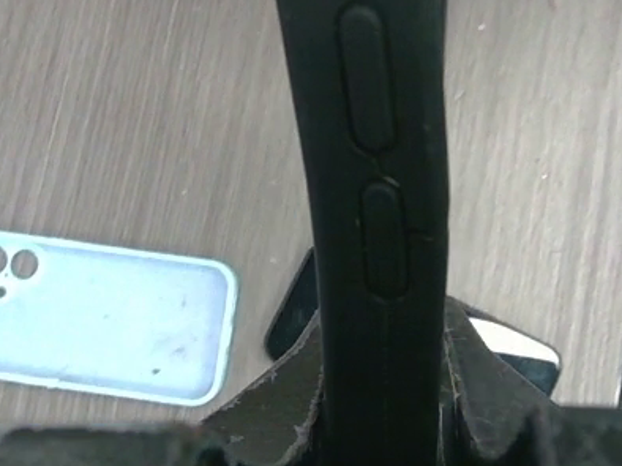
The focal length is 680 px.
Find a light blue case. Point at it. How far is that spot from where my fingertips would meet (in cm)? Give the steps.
Where the fingertips would meet: at (392, 307), depth ≈ 14.9 cm
Light blue case: at (112, 323), depth ≈ 36.2 cm
Forward = object depth − fingertip depth = 36.2 − 14.9 = 21.3 cm
Right of the fingertips ≈ -15.4 cm
Down from the fingertips ≈ 3.5 cm
Distance = √(forward² + right² + down²) = √(21.3² + (-15.4)² + 3.5²) = 26.5 cm
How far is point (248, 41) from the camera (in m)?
0.389
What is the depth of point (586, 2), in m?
0.393
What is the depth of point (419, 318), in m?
0.062
